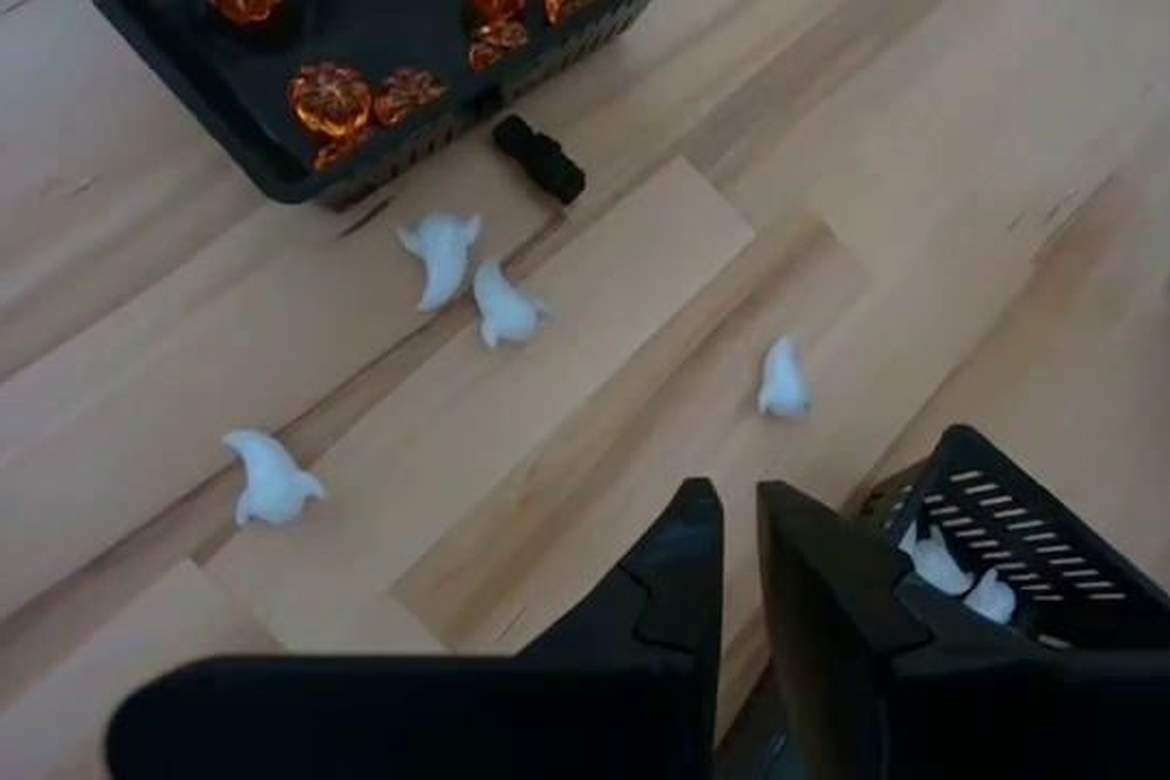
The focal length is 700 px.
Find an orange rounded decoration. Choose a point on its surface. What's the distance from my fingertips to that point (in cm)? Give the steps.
Where the fingertips would meet: at (752, 519), depth ≈ 11.0 cm
Orange rounded decoration: at (328, 89), depth ≈ 21.7 cm
Forward = object depth − fingertip depth = 21.7 − 11.0 = 10.7 cm
Right of the fingertips ≈ -12.2 cm
Down from the fingertips ≈ -11.5 cm
Straight-line distance = √(forward² + right² + down²) = √(10.7² + (-12.2)² + (-11.5)²) = 19.9 cm
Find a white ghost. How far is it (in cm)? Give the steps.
Location: (280, 486)
Opposite edges: (270, 436), (282, 522)
Span in the image = √((282 − 270)² + (522 − 436)²) = 87 px
Real span ≈ 2.5 cm
Depth = focal length × real span ÷ span in the image = 700 × 2.5 ÷ 87 = 20.1 cm
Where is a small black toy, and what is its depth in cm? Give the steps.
Location: (521, 141)
Opposite edges: (503, 120), (577, 193)
Span in the image = √((577 − 503)² + (193 − 120)²) = 104 px
Real span ≈ 3.5 cm
Depth = focal length × real span ÷ span in the image = 700 × 3.5 ÷ 104 = 23.6 cm
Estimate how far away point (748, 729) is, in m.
0.231
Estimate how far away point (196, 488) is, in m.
0.200
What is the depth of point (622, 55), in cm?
26.1
